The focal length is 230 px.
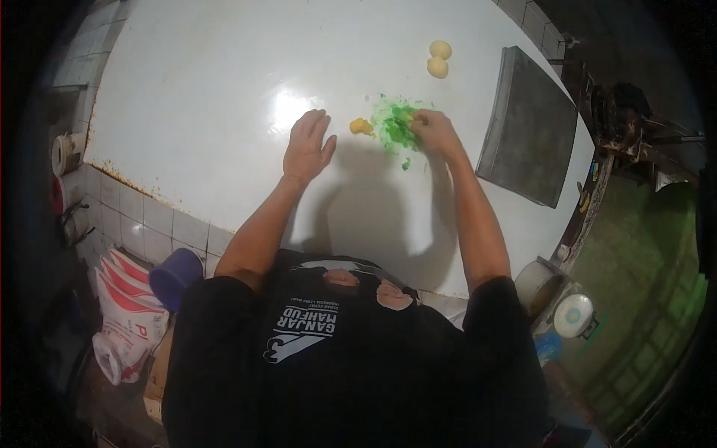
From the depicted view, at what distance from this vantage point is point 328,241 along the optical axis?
0.595 metres

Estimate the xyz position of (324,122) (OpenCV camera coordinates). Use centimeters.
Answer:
(-8.9, -21.2, 45.5)

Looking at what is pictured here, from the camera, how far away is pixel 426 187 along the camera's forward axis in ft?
1.925

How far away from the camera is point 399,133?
0.513 metres

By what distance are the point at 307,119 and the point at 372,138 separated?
0.521 ft

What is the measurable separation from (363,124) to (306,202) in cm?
22.4

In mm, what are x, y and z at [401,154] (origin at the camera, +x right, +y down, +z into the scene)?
(89, -163, 541)

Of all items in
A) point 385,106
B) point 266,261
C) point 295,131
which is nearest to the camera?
point 266,261

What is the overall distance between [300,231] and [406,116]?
37.1cm

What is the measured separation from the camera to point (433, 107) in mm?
510

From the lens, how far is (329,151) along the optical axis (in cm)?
47.7

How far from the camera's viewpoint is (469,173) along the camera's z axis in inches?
15.32

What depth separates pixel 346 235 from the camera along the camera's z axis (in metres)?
0.600

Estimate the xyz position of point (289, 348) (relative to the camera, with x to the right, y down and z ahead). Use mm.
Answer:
(-71, 119, 181)

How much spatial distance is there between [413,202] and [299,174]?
11.85 inches

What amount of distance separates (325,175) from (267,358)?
1.394ft

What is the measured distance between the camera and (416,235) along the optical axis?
64.2 centimetres

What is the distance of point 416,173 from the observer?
0.566 m

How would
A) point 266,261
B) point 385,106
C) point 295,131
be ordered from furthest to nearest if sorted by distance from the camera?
point 385,106 → point 295,131 → point 266,261

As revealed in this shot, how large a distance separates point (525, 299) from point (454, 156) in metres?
0.723

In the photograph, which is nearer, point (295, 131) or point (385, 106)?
point (295, 131)

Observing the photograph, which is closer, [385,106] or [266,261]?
[266,261]
